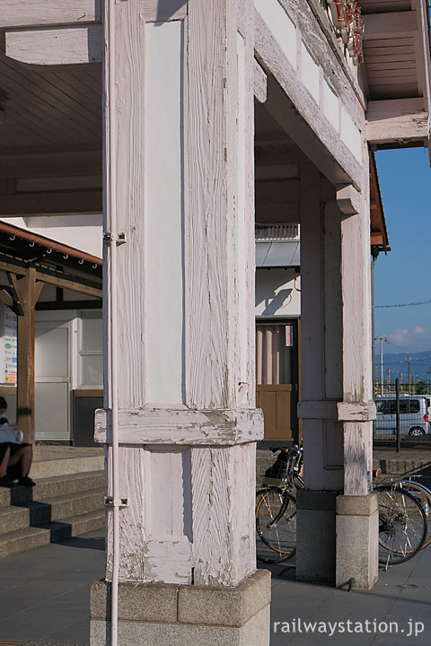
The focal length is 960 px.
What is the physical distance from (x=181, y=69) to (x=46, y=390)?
13201 millimetres

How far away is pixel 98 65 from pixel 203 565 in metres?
2.15

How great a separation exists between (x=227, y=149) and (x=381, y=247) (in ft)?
57.1

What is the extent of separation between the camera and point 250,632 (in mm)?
3738

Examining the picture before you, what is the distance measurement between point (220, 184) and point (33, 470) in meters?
8.87

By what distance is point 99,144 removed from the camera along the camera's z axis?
7918mm

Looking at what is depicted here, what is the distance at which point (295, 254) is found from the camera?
68.3ft

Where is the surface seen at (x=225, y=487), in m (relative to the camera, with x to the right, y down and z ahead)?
(0.04, 0.64, 3.72)

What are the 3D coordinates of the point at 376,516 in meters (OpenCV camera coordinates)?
(1.33, 1.59, 7.91)

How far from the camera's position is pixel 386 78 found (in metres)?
8.45

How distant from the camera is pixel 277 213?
8.59 meters

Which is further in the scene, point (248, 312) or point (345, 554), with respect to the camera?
point (345, 554)

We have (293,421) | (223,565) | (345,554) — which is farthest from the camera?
(293,421)

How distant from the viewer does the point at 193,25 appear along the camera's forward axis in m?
3.92

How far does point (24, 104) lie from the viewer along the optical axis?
677cm

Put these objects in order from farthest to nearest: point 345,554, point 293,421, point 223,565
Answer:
point 293,421, point 345,554, point 223,565

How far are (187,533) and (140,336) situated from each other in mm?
810

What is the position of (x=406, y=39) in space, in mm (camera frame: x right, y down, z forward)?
(1560, -2324, 7859)

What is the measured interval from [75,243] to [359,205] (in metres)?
7.37

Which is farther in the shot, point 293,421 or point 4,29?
point 293,421

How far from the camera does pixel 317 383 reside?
816cm

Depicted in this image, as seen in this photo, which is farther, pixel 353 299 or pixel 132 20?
pixel 353 299

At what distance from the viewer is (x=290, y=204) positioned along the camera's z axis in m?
8.44
